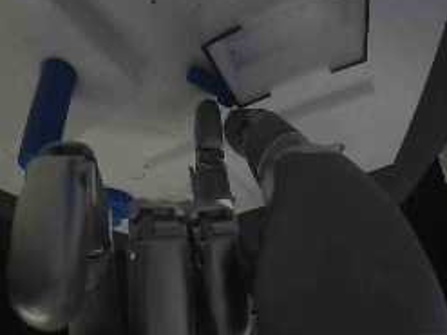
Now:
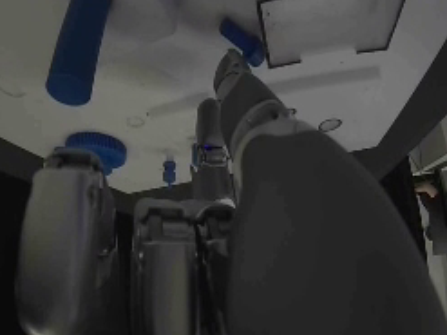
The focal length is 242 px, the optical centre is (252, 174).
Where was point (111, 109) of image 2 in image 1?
[111, 165]
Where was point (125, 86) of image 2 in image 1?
[117, 143]
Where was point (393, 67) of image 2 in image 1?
[390, 75]
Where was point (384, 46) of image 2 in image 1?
[362, 57]
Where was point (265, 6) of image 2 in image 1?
[215, 48]
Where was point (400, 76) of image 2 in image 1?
[400, 85]
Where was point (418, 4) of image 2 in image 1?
[399, 0]
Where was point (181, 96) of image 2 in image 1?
[173, 146]
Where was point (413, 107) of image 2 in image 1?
[424, 115]
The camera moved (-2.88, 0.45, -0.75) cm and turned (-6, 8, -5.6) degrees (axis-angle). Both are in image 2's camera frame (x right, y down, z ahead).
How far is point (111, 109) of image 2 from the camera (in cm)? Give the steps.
In image 1: (111, 165)
Lens distortion: too large to triangulate
Depth by eye ≈ 16.7 cm
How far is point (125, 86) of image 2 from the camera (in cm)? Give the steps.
In image 1: (117, 143)
Lens distortion: too large to triangulate
Depth by eye ≈ 14.9 cm
